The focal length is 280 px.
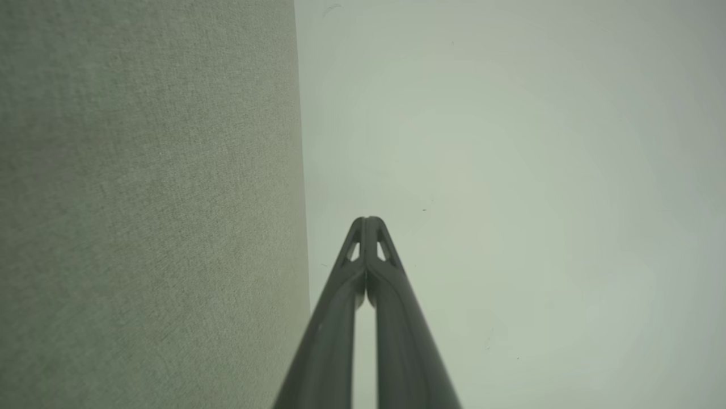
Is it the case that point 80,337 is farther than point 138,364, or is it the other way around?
point 138,364

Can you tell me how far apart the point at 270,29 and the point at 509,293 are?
77.6 centimetres

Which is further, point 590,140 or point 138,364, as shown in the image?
point 590,140

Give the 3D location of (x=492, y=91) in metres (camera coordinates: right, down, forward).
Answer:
(0.256, -0.204, 0.528)

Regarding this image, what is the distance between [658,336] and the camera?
0.699 m

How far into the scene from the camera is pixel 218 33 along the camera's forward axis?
0.163m

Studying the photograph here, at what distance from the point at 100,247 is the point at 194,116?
0.260 feet

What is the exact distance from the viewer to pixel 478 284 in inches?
27.67

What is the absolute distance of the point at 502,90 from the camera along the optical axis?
1.725 ft

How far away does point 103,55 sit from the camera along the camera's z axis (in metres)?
0.100

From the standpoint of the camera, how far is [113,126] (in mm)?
107

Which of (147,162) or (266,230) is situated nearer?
(147,162)

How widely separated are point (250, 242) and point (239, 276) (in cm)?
2.9

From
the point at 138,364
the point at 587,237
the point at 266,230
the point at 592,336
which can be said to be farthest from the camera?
the point at 592,336

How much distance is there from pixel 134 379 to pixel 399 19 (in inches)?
22.77

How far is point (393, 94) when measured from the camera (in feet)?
1.780

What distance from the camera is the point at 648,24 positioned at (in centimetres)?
45.3

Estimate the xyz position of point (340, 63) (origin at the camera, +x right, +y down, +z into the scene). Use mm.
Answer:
(-39, -256, 527)

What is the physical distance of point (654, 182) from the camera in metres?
0.550

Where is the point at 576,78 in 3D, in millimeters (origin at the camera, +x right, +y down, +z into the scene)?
(411, -225, 506)

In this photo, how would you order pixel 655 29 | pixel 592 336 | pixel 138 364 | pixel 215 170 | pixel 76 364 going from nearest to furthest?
pixel 76 364 → pixel 138 364 → pixel 215 170 → pixel 655 29 → pixel 592 336

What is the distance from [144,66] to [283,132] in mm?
165

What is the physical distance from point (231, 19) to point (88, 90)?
0.110m
